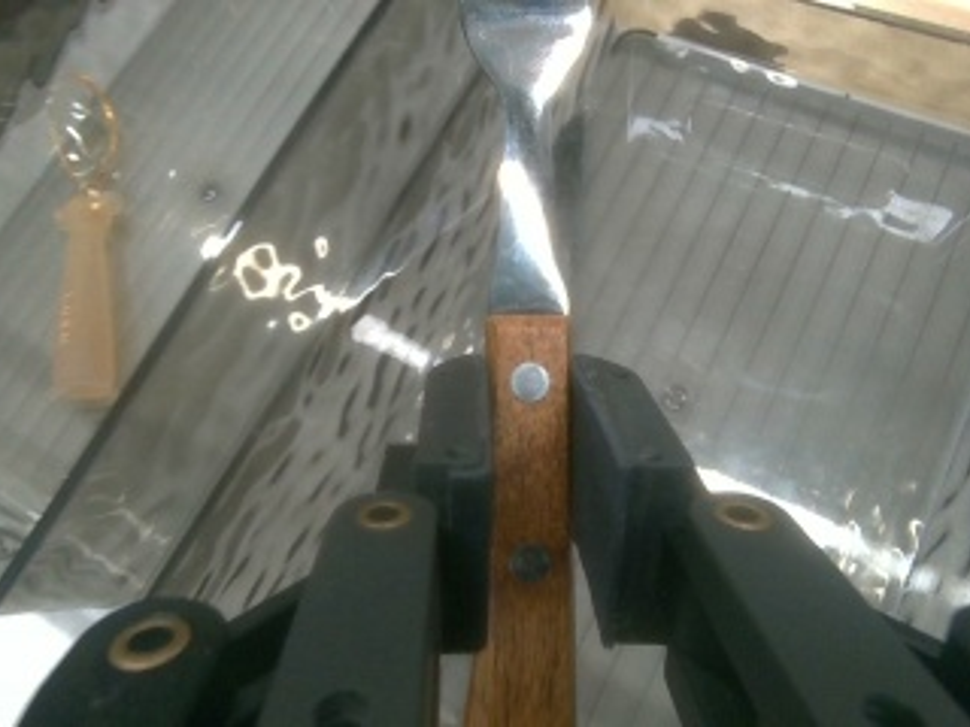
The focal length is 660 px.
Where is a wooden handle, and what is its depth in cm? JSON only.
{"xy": [83, 331], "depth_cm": 22.2}
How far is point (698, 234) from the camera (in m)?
0.219
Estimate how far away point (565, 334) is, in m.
0.090
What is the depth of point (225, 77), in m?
0.266
